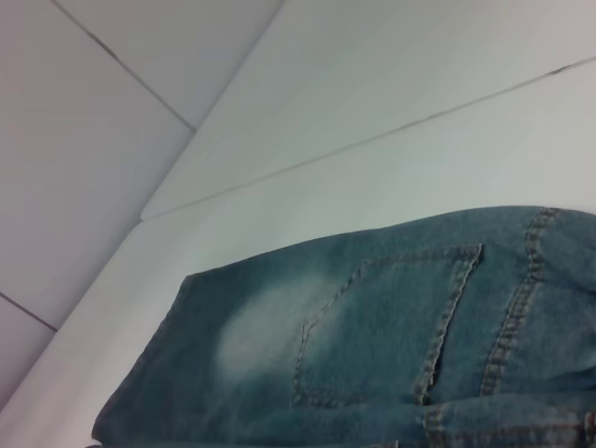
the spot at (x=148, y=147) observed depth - 1.049 meters
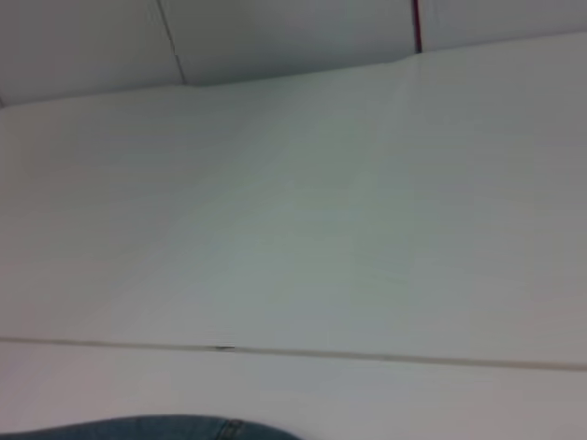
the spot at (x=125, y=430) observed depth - 0.338 meters
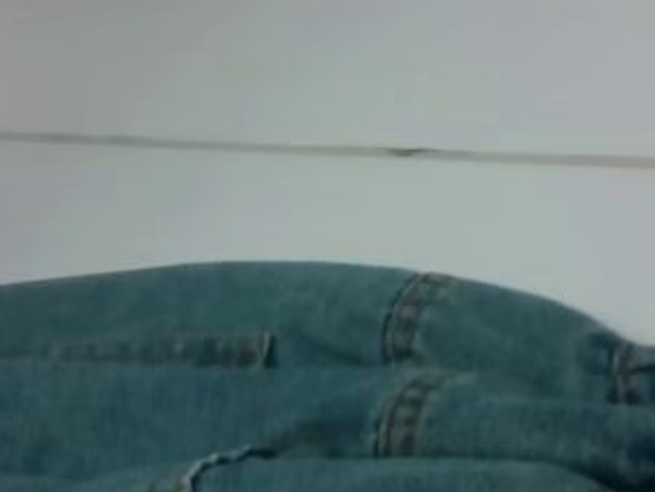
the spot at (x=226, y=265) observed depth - 0.364 meters
